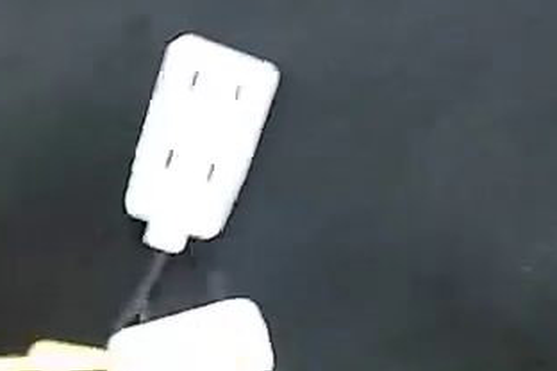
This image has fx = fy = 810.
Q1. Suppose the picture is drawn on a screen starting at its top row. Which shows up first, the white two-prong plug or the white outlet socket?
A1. The white outlet socket

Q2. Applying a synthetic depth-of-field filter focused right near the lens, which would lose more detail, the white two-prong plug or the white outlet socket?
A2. The white outlet socket

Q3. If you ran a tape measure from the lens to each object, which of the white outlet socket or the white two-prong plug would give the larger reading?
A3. The white outlet socket

